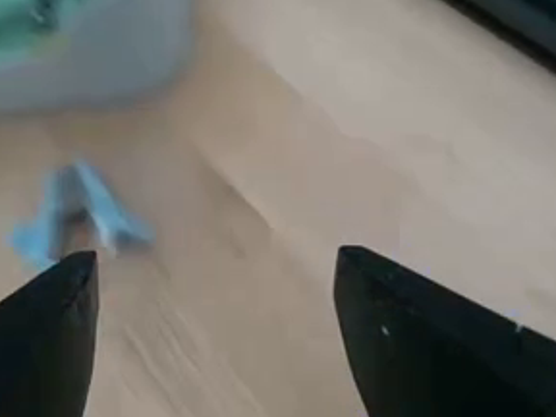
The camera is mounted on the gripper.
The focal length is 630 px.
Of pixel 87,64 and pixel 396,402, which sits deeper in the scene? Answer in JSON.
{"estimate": "pixel 87,64"}

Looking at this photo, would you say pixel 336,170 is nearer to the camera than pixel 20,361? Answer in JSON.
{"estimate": false}

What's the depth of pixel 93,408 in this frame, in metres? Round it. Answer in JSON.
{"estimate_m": 0.25}

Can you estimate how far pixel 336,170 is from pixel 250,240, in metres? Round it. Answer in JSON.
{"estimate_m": 0.04}

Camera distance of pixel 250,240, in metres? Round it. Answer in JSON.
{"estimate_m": 0.25}

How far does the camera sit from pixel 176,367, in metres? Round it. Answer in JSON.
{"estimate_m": 0.25}

